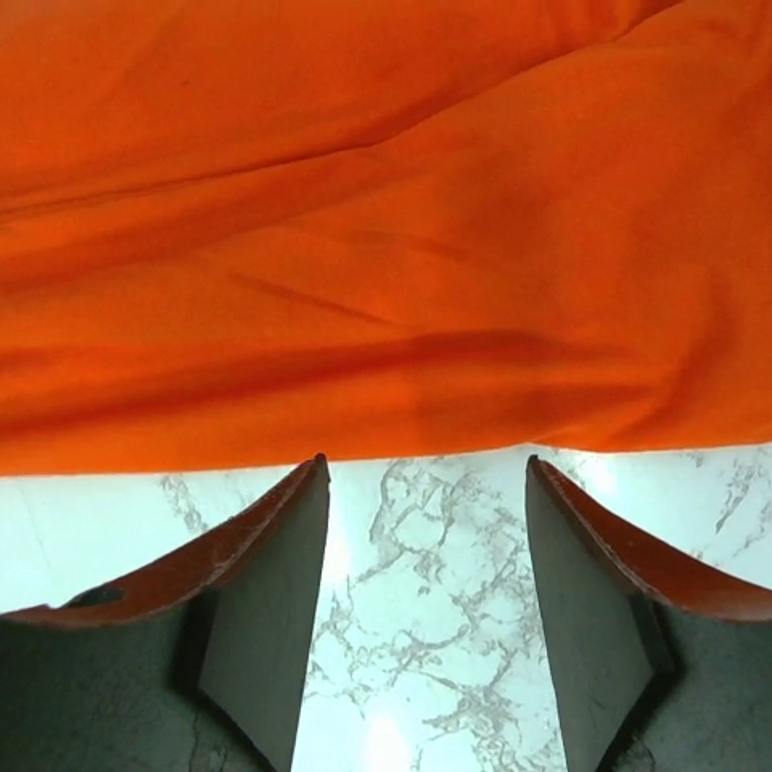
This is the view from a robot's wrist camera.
### Distance between end-effector fingertips and the cloth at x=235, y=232 (cm)?
9.9 cm

